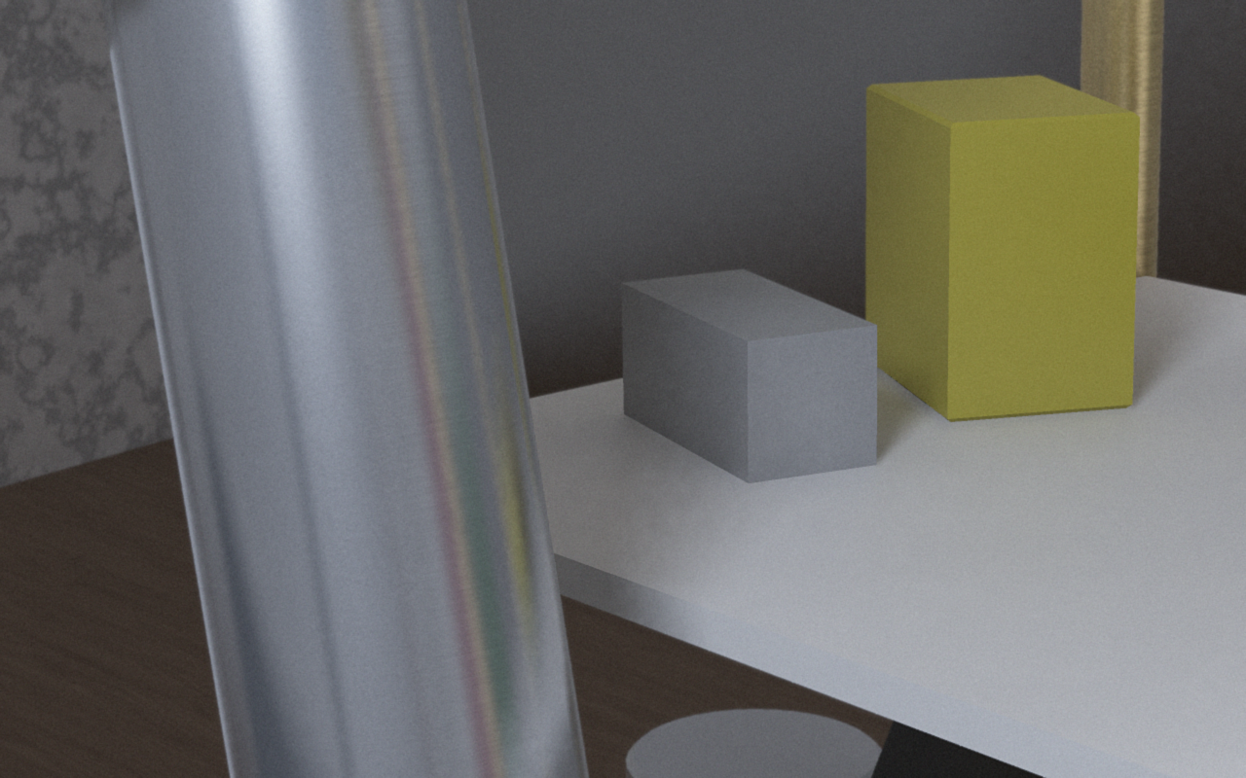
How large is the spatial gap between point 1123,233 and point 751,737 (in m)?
0.301

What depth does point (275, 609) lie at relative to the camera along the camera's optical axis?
39.7cm

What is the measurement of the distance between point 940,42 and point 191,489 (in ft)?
11.922

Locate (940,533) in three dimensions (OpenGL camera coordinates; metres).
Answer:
(0.054, -0.025, -0.511)

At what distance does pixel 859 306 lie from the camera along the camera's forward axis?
13.631 ft

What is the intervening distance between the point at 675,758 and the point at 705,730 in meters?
0.022

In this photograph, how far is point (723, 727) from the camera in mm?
852

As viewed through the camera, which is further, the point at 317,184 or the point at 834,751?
the point at 834,751

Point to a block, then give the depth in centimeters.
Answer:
(1002, 245), 57.3 centimeters

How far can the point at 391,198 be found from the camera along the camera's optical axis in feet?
1.291

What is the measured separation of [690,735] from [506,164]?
145.96 inches

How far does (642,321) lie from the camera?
577mm

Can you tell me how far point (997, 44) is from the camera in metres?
3.923

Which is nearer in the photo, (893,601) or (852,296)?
(893,601)

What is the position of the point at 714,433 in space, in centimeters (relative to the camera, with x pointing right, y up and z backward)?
(1.7, -0.8, -55.3)

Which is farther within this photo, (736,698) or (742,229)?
(742,229)

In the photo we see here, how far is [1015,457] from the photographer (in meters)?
0.556

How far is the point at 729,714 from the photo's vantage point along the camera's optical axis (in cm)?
86.2
